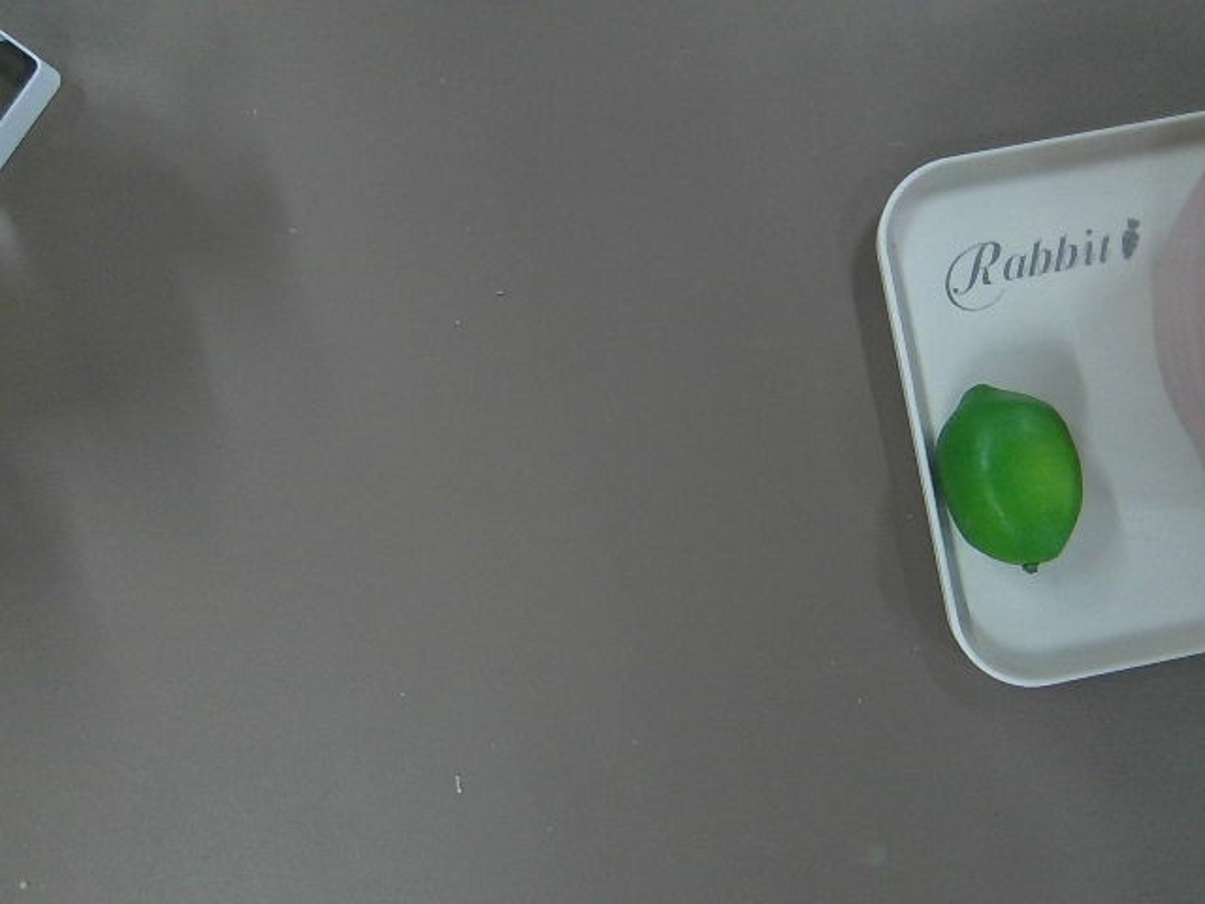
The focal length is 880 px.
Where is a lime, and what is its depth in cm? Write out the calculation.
Location: (1010, 475)
Edges: (980, 548), (1038, 399)
Size in pixels = sqrt((1038 - 980)^2 + (548 - 399)^2) = 160 px
Actual size ≈ 6.1 cm
Depth = focal length * actual size / size in pixels = 880 * 6.1 / 160 = 33.5 cm
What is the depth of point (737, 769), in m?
0.372
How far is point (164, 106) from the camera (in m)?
0.366
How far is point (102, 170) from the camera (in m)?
0.365
